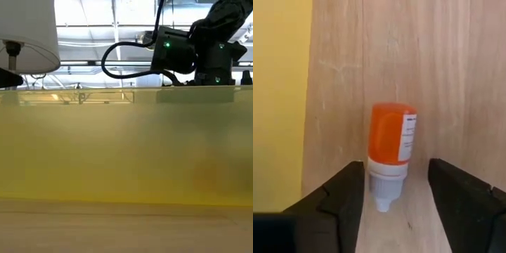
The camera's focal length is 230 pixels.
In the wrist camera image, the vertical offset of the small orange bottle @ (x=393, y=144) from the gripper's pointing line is 2.0 cm up.
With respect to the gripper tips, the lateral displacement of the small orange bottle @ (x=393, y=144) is 0.4 cm to the left.
